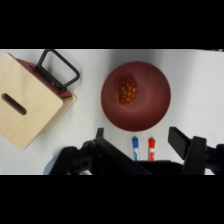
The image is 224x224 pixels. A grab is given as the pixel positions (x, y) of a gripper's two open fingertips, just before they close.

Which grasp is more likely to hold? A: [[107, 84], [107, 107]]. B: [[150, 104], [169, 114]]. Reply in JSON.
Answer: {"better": "B", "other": "too_narrow"}

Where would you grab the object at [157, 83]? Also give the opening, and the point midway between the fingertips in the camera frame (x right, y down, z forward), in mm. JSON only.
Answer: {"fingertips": [[125, 131], [130, 112]], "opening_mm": 57, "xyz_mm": [43, 24, 340]}

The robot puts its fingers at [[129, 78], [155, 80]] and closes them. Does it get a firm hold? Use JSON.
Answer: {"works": false, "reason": "finger_hits_object"}

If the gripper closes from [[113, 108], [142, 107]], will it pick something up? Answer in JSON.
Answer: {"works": false, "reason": "slips"}

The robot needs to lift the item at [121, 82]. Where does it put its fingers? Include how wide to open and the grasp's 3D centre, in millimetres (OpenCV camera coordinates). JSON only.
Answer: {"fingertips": [[114, 91], [139, 91]], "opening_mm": 70, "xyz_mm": [39, -59, 328]}

